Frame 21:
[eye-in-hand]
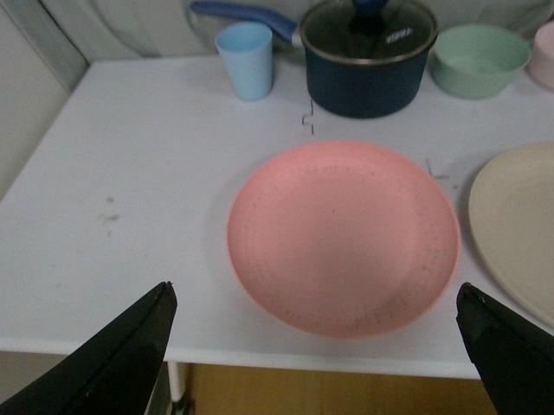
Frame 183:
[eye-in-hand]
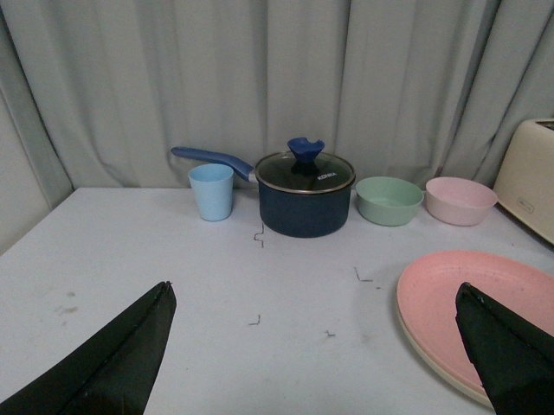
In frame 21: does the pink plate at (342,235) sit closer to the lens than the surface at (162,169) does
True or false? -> true
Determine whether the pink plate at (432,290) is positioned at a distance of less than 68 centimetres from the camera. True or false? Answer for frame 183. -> true
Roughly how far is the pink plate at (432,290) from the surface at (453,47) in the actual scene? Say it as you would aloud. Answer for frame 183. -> thirty-nine centimetres
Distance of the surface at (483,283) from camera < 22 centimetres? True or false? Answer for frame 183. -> false
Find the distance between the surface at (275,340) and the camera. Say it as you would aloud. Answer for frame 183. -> forty centimetres
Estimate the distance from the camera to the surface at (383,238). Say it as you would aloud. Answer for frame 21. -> thirty-six centimetres
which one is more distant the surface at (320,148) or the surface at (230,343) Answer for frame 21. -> the surface at (320,148)
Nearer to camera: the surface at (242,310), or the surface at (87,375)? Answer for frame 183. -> the surface at (87,375)
